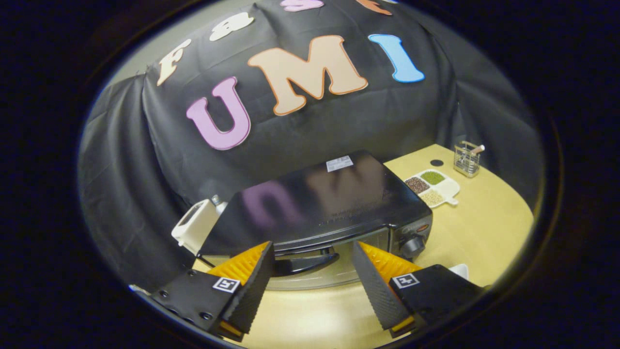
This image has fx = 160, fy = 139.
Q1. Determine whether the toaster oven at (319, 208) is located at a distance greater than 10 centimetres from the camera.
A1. Yes.

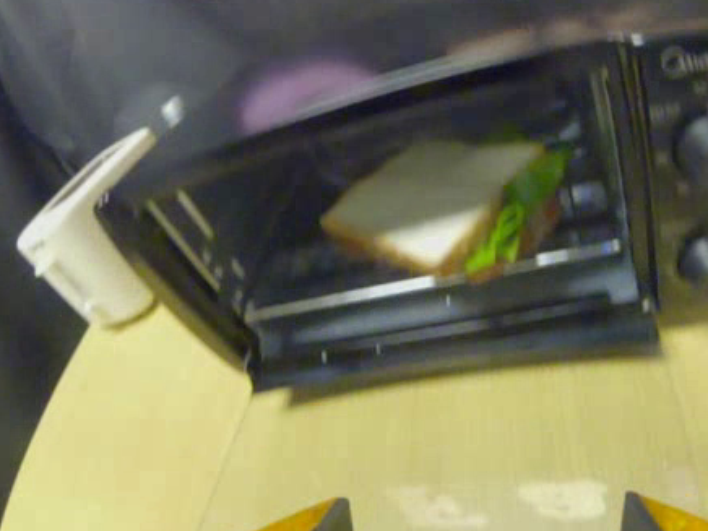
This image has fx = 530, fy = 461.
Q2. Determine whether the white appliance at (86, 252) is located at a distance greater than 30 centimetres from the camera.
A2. Yes.

